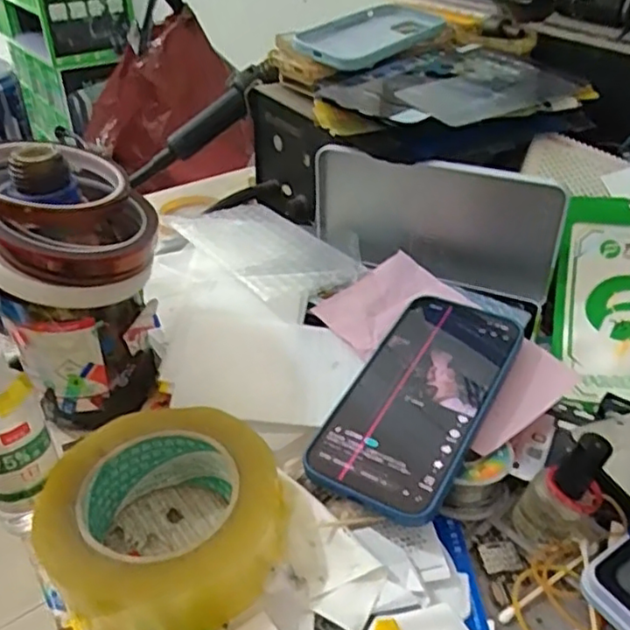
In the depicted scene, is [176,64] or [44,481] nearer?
[44,481]

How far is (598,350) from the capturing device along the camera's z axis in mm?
432

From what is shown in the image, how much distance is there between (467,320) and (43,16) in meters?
1.602

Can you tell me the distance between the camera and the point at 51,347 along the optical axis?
37.7cm

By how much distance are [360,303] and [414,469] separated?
14.9 centimetres

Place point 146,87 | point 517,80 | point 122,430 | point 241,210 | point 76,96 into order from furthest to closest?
point 76,96 → point 146,87 → point 241,210 → point 517,80 → point 122,430

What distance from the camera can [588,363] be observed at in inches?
16.95

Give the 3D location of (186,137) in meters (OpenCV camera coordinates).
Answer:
(-0.130, -0.180, 0.638)

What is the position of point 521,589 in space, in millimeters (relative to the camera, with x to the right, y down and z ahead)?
(109, 144, 331)

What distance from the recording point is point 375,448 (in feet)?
1.187

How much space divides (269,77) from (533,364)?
0.377 metres

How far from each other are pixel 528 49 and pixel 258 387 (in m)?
0.439

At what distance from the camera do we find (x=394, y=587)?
12.52 inches

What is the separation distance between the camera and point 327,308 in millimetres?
461

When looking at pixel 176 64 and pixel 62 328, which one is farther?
pixel 176 64

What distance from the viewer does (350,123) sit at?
0.477 meters

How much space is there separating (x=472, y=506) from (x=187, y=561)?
167 millimetres

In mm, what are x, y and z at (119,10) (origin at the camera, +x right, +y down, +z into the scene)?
(-513, -797, 1650)

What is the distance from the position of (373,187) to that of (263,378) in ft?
0.596

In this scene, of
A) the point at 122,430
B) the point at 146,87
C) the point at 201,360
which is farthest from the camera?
the point at 146,87

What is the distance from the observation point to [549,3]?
644mm

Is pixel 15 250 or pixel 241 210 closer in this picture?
pixel 15 250

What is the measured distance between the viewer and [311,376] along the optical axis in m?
0.411
